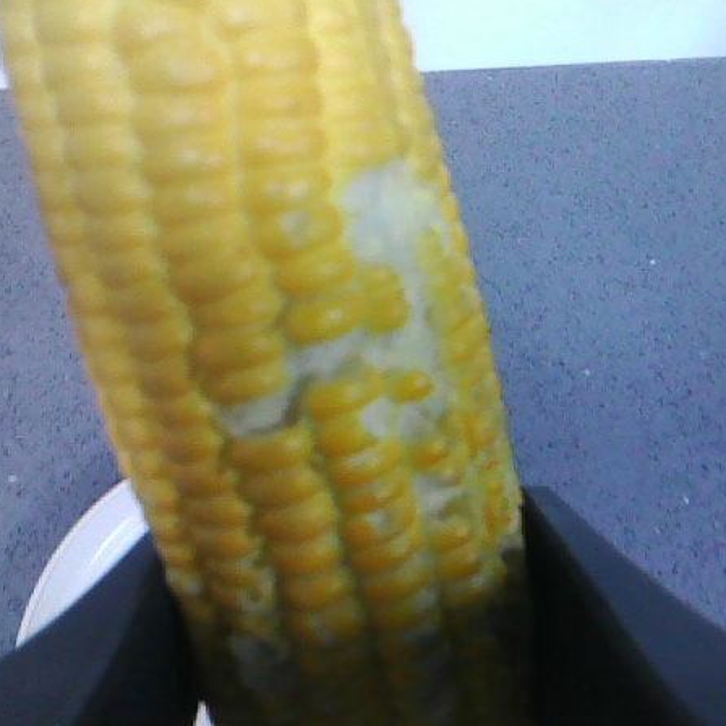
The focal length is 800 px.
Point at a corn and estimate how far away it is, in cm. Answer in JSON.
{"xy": [250, 208], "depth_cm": 7.4}
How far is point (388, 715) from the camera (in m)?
0.09
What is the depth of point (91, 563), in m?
0.38
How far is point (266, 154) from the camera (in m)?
0.07
